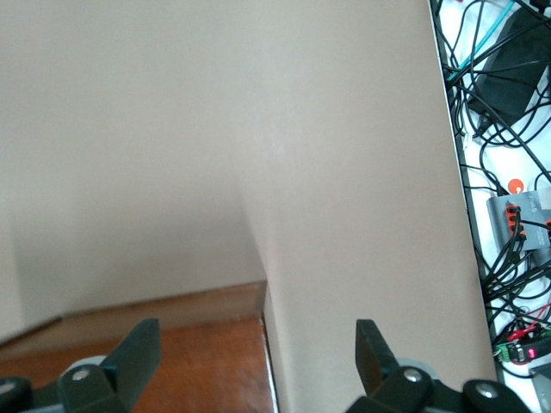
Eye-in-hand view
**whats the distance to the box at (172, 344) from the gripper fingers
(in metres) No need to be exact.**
Around 0.21 metres, I'd say.

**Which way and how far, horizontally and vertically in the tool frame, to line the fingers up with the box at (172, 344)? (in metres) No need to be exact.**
It's 0.10 metres to the left and 0.09 metres down.

